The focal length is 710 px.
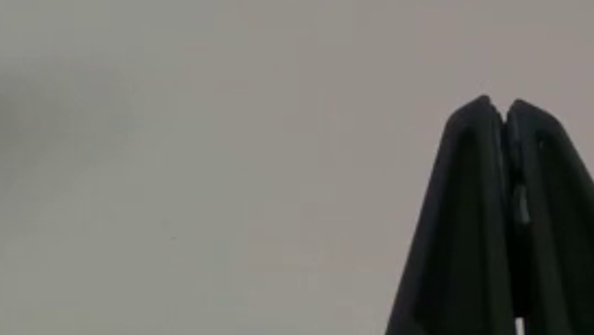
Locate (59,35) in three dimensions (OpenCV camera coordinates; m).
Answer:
(-0.162, -0.094, 0.544)

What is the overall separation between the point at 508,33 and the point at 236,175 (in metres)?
0.228

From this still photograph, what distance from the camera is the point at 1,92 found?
1.655 feet

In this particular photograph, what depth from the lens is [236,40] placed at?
0.525 meters

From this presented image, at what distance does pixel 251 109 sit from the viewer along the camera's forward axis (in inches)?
18.43

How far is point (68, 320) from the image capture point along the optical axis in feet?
1.217

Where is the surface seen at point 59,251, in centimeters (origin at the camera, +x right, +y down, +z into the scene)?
(-11.8, 4.3, 40.2)

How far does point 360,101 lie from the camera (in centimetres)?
46.4

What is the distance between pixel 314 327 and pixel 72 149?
0.642ft

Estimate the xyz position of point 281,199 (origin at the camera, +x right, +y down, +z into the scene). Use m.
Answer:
(-0.007, 0.017, 0.411)

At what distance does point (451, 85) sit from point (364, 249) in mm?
146

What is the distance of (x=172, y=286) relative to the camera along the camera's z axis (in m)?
0.377

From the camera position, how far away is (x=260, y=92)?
0.480m

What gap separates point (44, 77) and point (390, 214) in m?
0.259

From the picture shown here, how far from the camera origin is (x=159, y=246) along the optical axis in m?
0.397

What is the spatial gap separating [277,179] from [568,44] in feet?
0.783

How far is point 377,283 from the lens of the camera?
0.362 metres

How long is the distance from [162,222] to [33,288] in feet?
0.219
